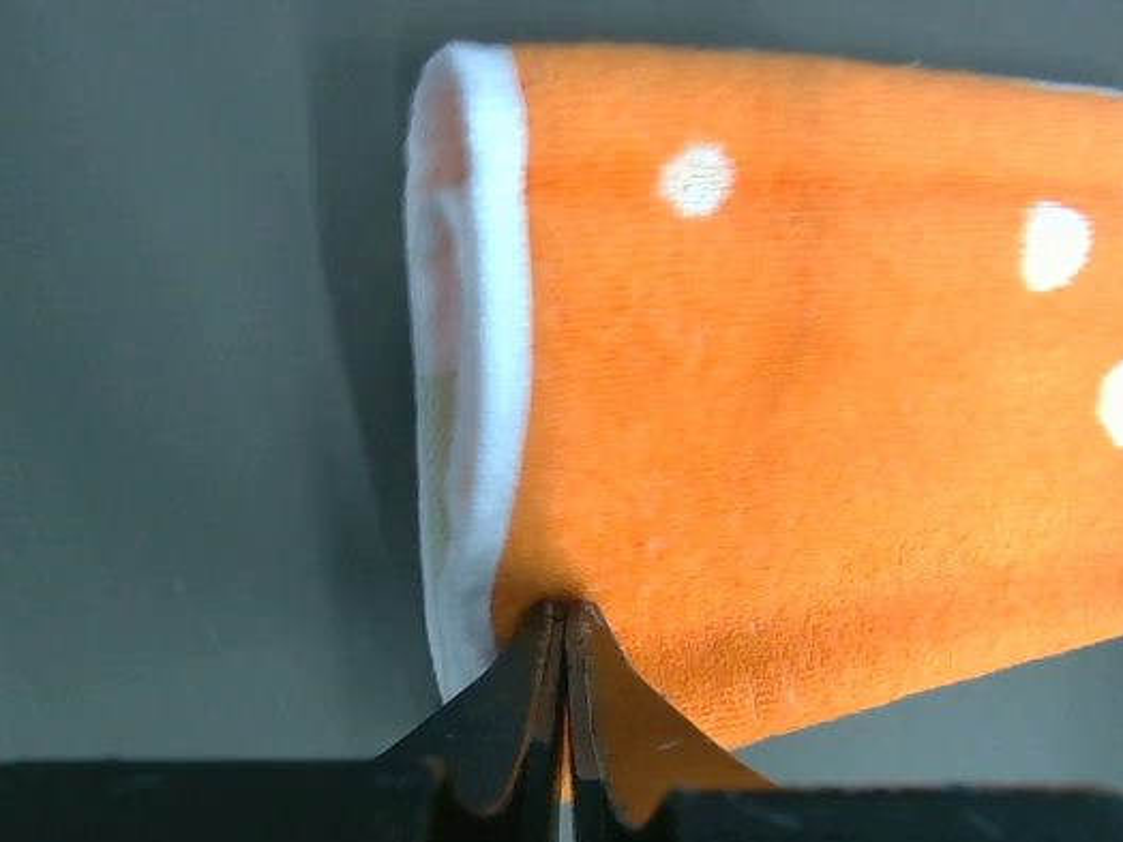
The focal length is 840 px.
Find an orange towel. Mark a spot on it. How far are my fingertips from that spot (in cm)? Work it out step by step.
Where the fingertips would meet: at (562, 623), depth: about 14.9 cm
Orange towel: at (826, 365), depth: about 14.5 cm
Ahead = object depth - fingertip depth = 14.5 - 14.9 = -0.4 cm
Right of the fingertips: about 4.6 cm
Down from the fingertips: about -4.5 cm
Distance = sqrt(ahead^2 + right^2 + down^2) = sqrt((-0.4)^2 + 4.6^2 + (-4.5)^2) = 6.4 cm
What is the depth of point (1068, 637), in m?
0.194
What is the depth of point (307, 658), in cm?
13.9
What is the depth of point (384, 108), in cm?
11.9
